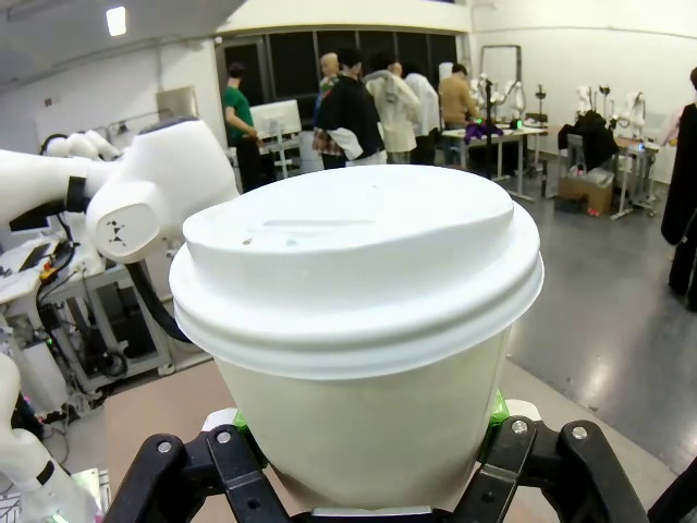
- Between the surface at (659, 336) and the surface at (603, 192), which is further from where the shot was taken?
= surface at (603, 192)
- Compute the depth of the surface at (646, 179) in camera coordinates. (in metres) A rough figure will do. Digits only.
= 3.9
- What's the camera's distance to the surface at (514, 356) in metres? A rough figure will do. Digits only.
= 2.1
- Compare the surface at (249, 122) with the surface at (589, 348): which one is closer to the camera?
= surface at (589, 348)
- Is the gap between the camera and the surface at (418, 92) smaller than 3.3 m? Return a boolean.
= False
